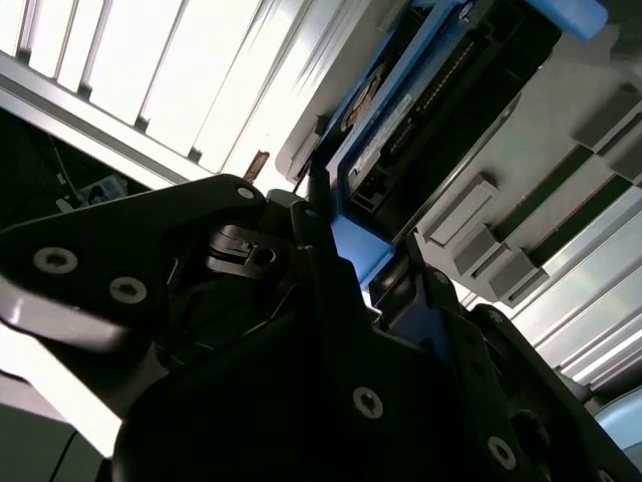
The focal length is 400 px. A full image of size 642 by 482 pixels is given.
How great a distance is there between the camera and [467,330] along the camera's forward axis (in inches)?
3.69

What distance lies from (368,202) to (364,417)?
0.072m

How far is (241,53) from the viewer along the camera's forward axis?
0.791 feet

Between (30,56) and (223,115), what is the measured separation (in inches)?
4.90

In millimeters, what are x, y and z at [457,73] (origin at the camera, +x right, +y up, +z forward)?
(37, 44, 105)

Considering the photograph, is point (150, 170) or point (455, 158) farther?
point (150, 170)

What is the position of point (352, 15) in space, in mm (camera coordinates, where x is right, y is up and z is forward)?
(19, 129, 228)

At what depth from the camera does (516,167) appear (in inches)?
10.18

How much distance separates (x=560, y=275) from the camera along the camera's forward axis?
305mm

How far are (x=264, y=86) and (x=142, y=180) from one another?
0.368 ft

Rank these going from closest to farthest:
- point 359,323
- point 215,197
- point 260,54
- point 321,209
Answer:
point 359,323
point 215,197
point 321,209
point 260,54

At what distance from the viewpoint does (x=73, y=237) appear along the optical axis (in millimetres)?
70

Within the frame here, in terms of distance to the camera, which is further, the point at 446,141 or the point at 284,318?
the point at 446,141

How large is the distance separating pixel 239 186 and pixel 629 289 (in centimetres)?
33.6

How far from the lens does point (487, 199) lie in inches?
10.29

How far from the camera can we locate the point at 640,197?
0.271 metres

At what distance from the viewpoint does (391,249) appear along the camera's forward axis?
12.2cm

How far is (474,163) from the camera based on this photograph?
0.847ft

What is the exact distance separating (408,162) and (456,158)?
0.013m

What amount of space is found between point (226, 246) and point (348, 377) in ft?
0.165

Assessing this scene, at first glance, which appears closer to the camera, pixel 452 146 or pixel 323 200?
pixel 452 146

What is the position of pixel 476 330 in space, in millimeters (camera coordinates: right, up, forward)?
(38, -22, 95)

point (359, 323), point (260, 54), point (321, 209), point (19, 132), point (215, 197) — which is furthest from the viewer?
point (19, 132)
